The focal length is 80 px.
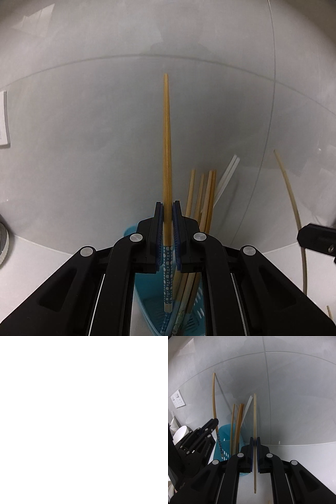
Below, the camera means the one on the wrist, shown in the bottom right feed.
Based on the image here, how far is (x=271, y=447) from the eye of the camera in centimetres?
32.4

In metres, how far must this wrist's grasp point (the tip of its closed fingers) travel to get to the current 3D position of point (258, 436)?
0.18

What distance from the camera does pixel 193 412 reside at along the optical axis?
30.1cm

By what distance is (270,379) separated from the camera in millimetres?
158

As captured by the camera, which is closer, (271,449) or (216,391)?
(216,391)

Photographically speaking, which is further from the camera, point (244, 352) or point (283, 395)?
point (283, 395)

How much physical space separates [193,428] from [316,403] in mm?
620

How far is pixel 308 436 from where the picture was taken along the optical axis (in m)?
0.25

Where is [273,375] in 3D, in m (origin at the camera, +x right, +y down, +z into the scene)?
(0.046, -0.098, 0.149)

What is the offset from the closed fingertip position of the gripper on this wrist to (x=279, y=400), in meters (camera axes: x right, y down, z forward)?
(0.061, -0.086, 0.060)

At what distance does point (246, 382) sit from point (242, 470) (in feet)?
0.58

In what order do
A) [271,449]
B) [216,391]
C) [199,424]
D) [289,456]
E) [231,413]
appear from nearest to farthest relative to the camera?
[216,391], [231,413], [289,456], [271,449], [199,424]

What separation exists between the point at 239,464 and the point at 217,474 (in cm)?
2.5

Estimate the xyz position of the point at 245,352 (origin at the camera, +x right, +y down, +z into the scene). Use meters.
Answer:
(-0.016, -0.145, 0.125)

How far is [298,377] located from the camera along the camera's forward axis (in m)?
0.14

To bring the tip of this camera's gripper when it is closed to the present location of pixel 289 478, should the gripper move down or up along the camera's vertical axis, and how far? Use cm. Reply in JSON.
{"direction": "down", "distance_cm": 2.2}

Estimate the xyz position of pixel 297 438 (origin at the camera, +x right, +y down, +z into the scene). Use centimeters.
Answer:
(17.7, 7.4, 26.9)

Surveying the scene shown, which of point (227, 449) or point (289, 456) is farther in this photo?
point (289, 456)

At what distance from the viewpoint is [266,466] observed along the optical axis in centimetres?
6.7

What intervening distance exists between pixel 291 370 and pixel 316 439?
0.29 meters

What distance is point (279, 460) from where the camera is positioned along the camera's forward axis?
0.226 feet

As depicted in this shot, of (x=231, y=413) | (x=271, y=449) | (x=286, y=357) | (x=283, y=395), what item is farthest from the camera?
(x=271, y=449)

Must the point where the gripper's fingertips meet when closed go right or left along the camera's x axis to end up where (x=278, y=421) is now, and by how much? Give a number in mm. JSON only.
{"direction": "right", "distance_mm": 73}

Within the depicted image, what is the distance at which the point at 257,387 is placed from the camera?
0.585ft

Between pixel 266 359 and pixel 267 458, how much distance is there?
0.578 ft

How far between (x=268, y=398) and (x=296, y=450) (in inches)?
10.05

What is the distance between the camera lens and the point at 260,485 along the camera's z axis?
8.28 inches
